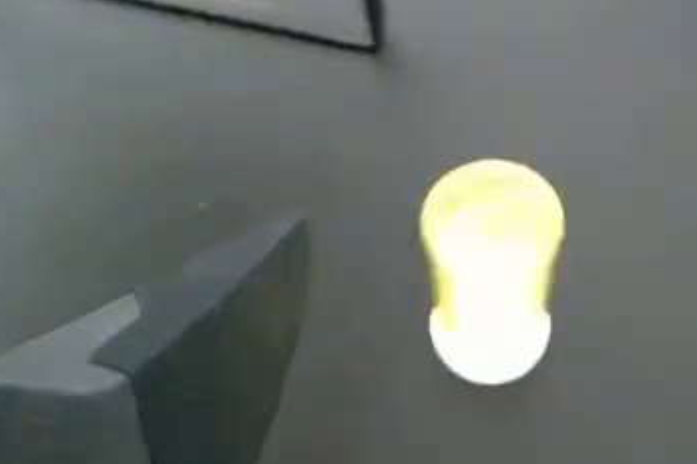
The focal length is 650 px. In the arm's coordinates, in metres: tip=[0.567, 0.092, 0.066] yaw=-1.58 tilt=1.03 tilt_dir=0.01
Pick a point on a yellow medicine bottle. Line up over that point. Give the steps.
Yellow medicine bottle: at (489, 236)
Where the gripper would land: (504, 251)
Offset right in the image ≈ -0.003 m
Offset up in the image ≈ 0.002 m
Image right, in the arm's axes = (cos(yaw), sin(yaw)) = (cos(-1.58), sin(-1.58)) = (-0.009, -1.000)
Image up, in the arm's axes = (-sin(yaw), cos(yaw)) = (1.000, -0.009)
Move = offset right * image right + offset up * image up = -0.003 * (-0.009, -1.000) + 0.002 * (1.000, -0.009) = (0.002, 0.003) m
New position = tip + move = (0.567, 0.092) + (0.002, 0.003) = (0.569, 0.095) m
Length of the move = sqrt(0.002^2 + 0.003^2) = 0.004 m
Lined up before moving (within 0.02 m)? 0.004 < 0.02, so yes
